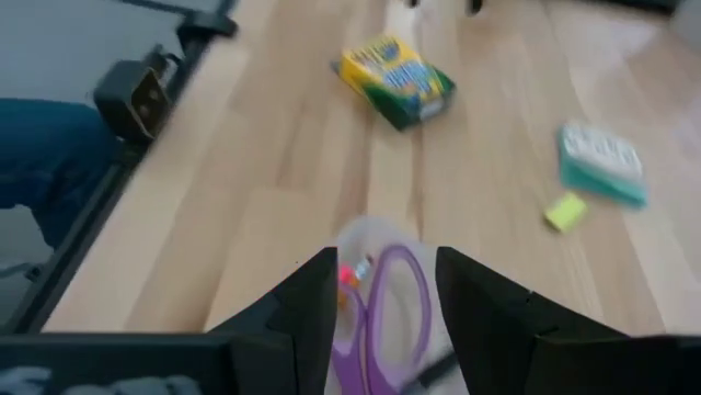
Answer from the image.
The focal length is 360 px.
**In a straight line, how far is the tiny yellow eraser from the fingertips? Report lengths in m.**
0.258m

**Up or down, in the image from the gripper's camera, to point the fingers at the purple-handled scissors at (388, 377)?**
Down

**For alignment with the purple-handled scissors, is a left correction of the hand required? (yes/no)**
No

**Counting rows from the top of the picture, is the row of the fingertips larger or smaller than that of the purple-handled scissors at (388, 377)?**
Smaller

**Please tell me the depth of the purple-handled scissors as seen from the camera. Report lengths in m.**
0.200m

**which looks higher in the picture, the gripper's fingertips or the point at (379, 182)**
The point at (379, 182)

